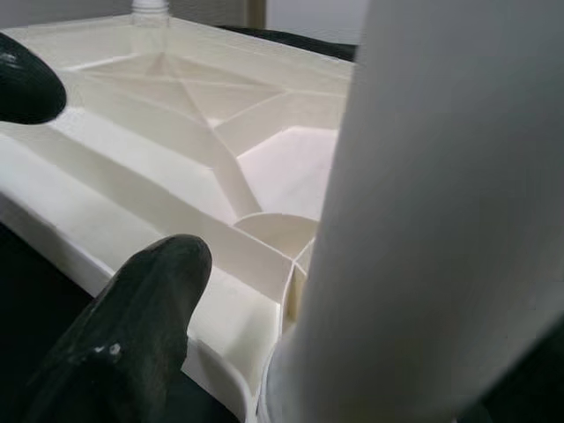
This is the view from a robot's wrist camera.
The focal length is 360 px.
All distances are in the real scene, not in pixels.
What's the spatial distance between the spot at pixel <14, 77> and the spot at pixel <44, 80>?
0.3 inches.
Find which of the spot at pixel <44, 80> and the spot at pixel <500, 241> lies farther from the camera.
The spot at pixel <44, 80>.
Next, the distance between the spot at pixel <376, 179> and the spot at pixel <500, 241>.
0.8 inches.
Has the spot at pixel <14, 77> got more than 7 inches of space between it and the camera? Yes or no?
No.
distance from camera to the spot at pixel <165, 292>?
2.7 inches.
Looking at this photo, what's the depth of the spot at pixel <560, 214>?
2.0 inches.
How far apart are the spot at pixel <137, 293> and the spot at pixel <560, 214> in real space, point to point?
2.8 inches.
